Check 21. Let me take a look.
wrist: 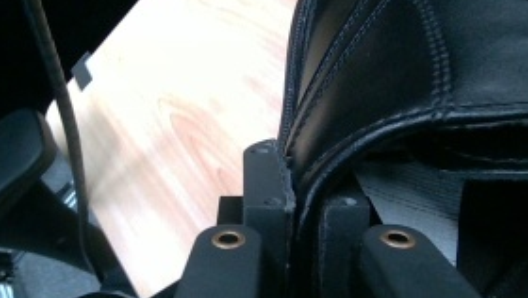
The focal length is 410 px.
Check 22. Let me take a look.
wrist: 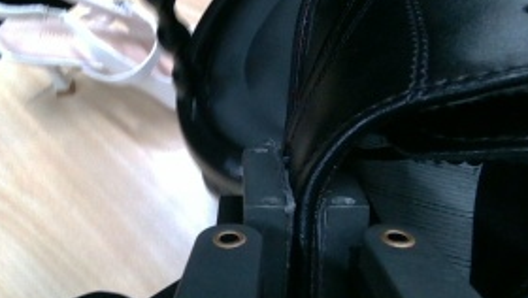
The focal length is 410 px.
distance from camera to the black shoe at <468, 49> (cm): 8
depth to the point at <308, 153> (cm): 9
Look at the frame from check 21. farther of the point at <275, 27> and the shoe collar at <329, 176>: point at <275, 27>
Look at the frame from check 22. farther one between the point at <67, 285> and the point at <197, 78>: point at <67, 285>
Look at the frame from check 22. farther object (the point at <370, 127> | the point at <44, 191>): point at <44, 191>
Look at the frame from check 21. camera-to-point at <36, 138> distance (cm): 38
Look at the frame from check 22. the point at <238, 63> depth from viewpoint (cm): 21
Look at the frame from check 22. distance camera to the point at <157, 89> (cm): 32
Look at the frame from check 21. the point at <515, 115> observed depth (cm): 7
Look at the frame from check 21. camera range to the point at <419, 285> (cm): 6
